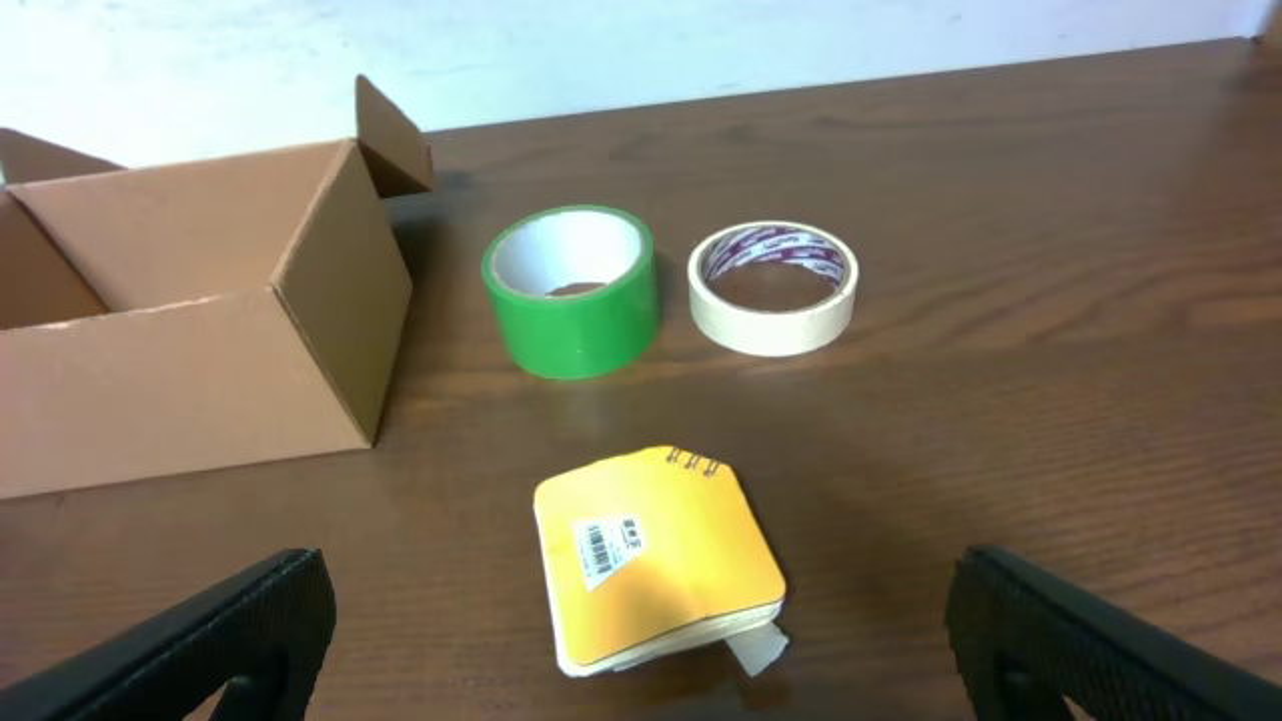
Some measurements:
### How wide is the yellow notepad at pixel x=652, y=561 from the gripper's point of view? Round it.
about 8 cm

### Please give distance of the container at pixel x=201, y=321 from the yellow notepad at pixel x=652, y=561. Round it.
about 19 cm

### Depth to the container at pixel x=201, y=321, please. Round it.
about 25 cm

